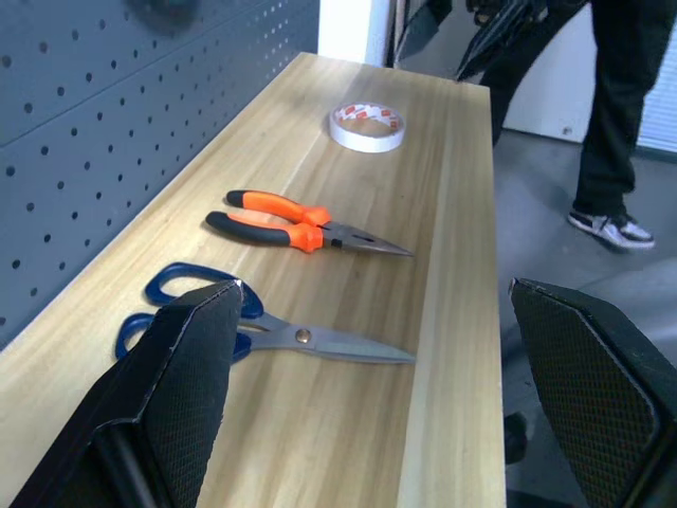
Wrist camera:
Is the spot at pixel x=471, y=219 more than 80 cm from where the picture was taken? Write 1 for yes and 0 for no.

0

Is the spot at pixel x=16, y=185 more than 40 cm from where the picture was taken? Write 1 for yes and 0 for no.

0

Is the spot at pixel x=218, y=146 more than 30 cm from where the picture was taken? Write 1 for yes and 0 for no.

1

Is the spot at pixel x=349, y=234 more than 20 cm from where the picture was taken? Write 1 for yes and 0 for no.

1

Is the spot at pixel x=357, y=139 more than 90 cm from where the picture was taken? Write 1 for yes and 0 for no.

0

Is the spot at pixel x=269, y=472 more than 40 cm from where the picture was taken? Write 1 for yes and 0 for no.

0

